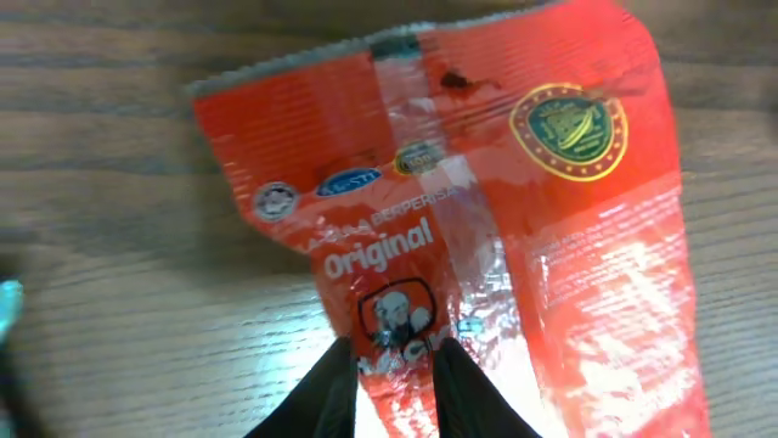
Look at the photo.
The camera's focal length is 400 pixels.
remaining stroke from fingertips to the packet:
18 mm
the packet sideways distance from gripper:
right 13 mm
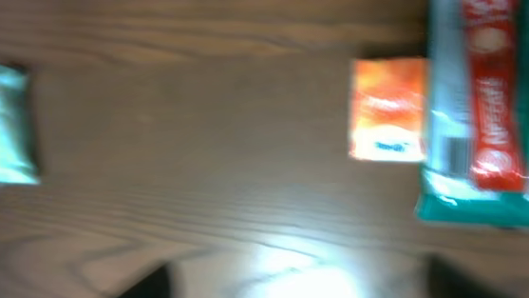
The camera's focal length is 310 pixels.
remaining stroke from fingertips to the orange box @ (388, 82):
154 mm
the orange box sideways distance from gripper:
right 68 mm
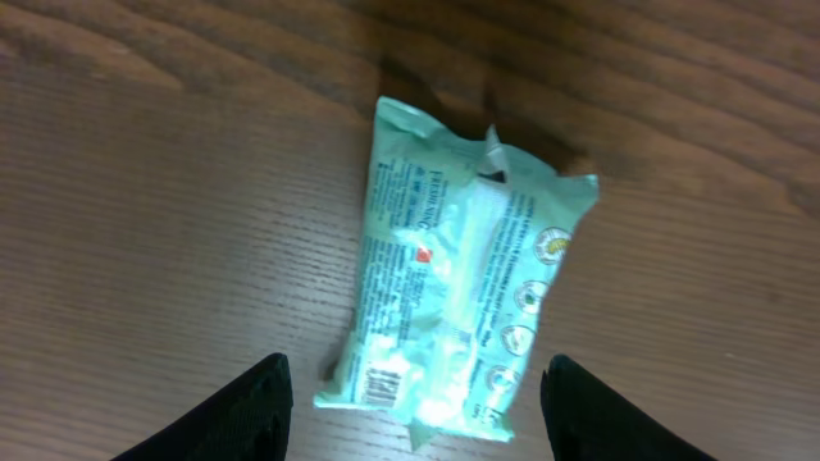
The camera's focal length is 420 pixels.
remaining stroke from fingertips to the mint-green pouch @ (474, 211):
55 mm
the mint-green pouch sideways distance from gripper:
right 21 mm
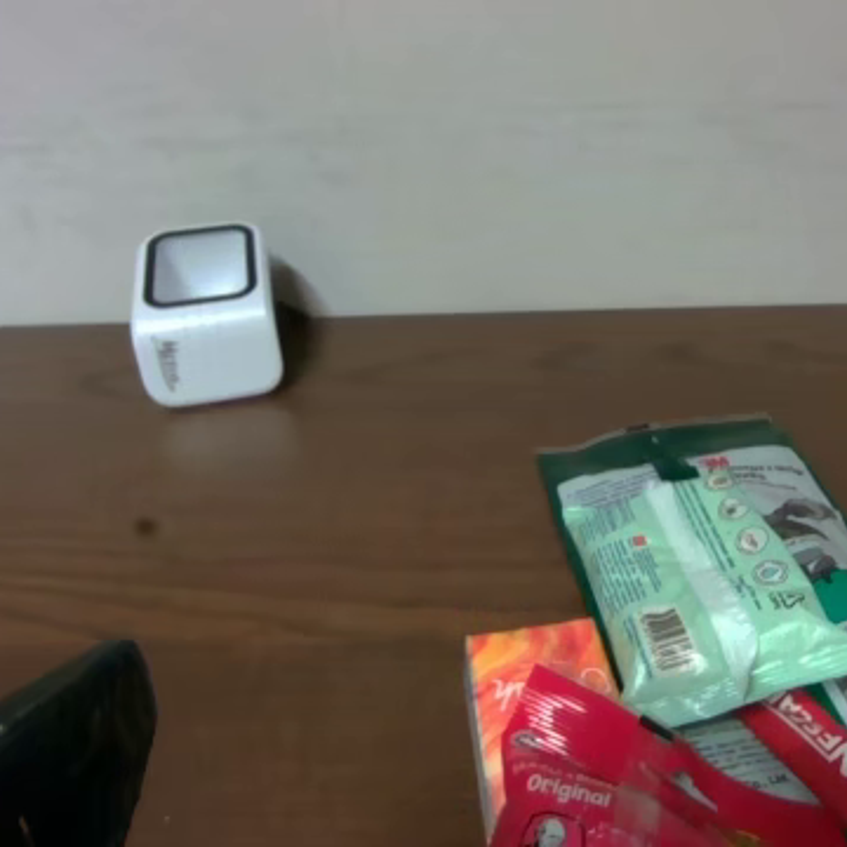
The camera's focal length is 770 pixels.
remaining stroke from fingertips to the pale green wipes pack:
135 mm
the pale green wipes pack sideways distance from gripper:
right 67 mm
